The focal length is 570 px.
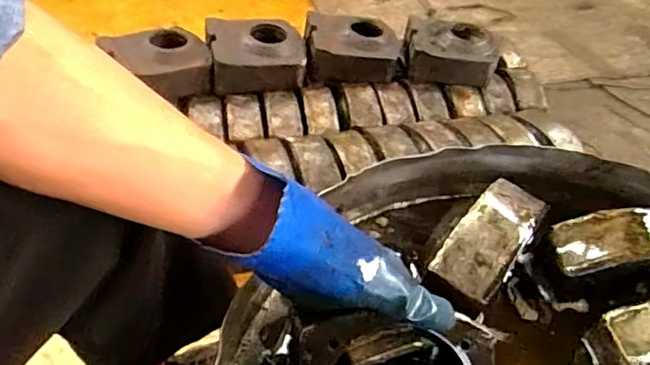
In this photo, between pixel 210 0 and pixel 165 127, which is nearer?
pixel 165 127

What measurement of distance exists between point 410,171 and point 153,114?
32.4 cm

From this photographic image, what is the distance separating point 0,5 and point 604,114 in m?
1.588

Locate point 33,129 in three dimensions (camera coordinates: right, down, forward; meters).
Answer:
(-0.161, -0.029, 0.314)

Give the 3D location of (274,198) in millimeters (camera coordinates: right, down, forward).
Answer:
(-34, 11, 390)

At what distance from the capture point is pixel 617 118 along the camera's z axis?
5.099ft

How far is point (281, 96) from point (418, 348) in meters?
0.746

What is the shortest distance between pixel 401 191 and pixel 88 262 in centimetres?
34.0

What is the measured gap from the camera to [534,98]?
3.910 ft

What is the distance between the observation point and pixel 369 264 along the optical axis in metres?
0.420

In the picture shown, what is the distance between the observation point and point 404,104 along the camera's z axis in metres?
1.150

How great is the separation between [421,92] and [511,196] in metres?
0.638

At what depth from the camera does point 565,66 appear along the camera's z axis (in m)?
1.725

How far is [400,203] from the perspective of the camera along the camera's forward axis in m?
0.636

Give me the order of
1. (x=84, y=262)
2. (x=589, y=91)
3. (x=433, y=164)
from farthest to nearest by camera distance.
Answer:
(x=589, y=91), (x=433, y=164), (x=84, y=262)

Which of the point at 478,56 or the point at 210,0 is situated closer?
the point at 478,56

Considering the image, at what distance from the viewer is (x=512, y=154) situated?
633mm

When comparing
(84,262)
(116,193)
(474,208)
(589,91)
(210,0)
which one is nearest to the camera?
(116,193)

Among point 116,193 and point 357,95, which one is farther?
point 357,95

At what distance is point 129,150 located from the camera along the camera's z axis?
0.337 m

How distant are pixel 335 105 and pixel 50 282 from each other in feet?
2.679

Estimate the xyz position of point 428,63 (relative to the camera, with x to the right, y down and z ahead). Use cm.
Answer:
(21.9, -25.3, 120.3)

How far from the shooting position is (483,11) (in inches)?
77.55
